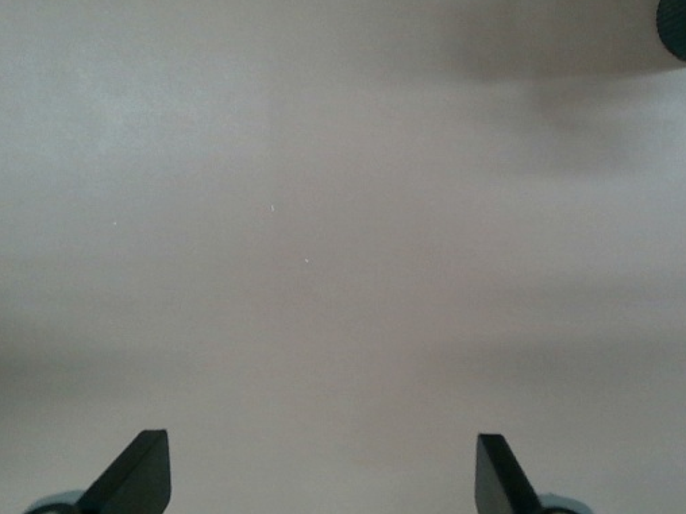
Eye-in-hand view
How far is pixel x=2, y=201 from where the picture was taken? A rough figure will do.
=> Around 23 inches.
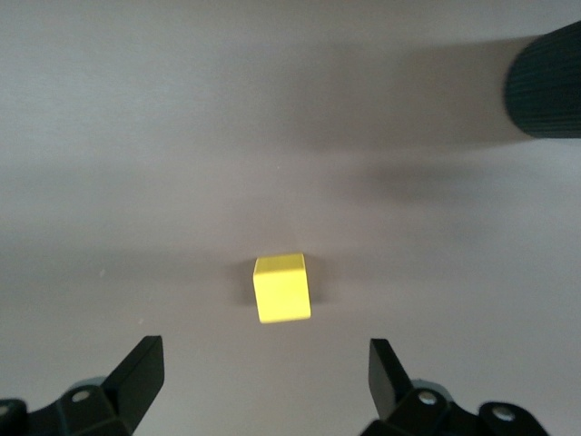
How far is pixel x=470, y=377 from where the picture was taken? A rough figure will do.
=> Around 16 inches.
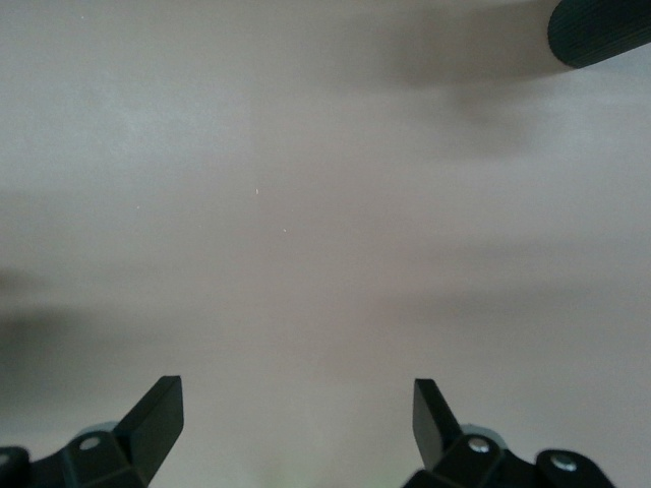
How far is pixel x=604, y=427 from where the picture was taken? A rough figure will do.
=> Around 25 inches.
